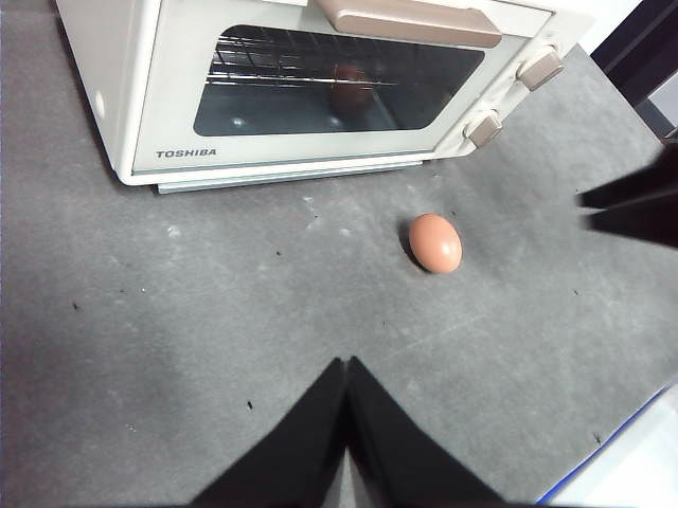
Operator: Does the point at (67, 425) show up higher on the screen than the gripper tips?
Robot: no
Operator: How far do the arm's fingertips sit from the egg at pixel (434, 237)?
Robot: 324 mm
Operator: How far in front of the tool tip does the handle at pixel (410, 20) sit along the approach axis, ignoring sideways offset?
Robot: 189 mm
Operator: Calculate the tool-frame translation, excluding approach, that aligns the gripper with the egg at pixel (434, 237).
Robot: right 78 mm and down 66 mm
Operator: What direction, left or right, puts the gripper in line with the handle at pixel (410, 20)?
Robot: right
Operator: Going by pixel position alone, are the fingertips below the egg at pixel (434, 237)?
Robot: yes
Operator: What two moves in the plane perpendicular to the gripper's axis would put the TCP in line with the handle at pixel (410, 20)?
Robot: right 34 mm and up 99 mm
